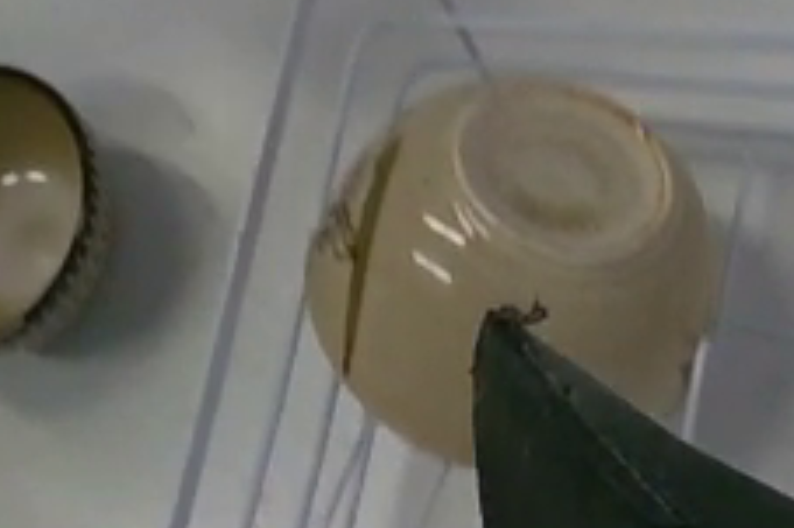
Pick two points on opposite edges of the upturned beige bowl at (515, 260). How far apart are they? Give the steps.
True size ~ 10.9 cm
Edges: (308, 310), (704, 209)
Size in pixels = sqrt((704 - 308)**2 + (310 - 209)**2) = 409 px
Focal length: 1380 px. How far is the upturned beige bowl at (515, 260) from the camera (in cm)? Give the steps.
Distance = focal length * true size / size in pixels = 1380 * 10.9 / 409 = 36.8 cm
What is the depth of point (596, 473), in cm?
10.0
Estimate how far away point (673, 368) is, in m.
0.358
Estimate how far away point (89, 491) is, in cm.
52.0
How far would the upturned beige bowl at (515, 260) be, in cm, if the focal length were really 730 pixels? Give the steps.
Distance = focal length * true size / size in pixels = 730 * 10.9 / 409 = 19.5 cm
